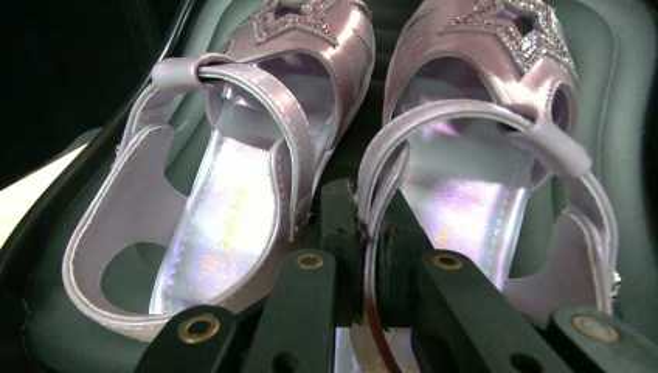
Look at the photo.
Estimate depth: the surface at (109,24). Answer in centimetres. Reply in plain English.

The surface at (109,24) has a depth from the camera of 139.9 centimetres.

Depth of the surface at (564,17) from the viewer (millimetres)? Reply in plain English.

In camera coordinates, the surface at (564,17) has a depth of 172 millimetres.

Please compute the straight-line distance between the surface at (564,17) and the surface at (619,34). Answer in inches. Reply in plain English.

The surface at (564,17) and the surface at (619,34) sit about 1.0 inches from each other.

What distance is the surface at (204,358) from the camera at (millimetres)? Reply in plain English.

The distance between the lens and the surface at (204,358) is 50 millimetres.

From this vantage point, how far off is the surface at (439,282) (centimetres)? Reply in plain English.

The estimated depth of the surface at (439,282) from the camera is 6.4 centimetres.

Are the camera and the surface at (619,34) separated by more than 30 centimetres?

No

